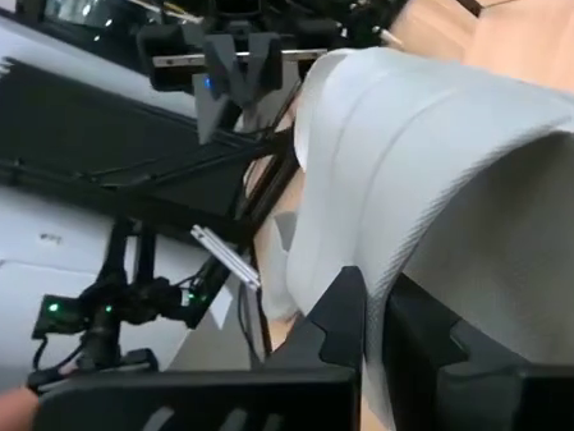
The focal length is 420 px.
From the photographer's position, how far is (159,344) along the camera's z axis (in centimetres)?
392.8

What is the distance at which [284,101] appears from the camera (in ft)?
2.359

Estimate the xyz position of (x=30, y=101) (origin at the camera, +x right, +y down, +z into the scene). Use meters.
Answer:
(-1.815, -0.811, 3.144)

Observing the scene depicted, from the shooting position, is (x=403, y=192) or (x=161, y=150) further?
(x=161, y=150)

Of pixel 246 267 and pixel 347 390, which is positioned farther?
pixel 246 267

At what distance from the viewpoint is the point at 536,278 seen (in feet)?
0.381

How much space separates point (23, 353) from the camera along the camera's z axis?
11.343 ft

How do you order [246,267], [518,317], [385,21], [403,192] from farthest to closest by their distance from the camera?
1. [246,267]
2. [385,21]
3. [518,317]
4. [403,192]

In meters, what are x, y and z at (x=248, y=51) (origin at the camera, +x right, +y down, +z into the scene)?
(-0.034, -0.150, 0.385)

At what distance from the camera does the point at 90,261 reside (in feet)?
10.967

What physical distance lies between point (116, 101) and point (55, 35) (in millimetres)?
631

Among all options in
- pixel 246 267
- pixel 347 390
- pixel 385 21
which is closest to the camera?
pixel 347 390

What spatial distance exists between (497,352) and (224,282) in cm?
82.4

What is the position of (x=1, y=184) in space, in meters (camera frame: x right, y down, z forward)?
(-0.397, -0.043, 0.624)

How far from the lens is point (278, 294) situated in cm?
54.9

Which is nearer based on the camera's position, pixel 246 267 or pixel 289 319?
pixel 289 319

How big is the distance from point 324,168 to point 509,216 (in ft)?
0.202

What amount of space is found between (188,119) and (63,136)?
2.903 ft

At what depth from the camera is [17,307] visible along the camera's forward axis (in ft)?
10.865

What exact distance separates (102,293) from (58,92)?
2921 millimetres

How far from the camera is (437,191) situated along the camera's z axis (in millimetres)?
78

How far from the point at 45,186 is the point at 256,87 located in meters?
0.422

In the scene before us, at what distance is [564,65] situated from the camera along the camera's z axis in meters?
0.257
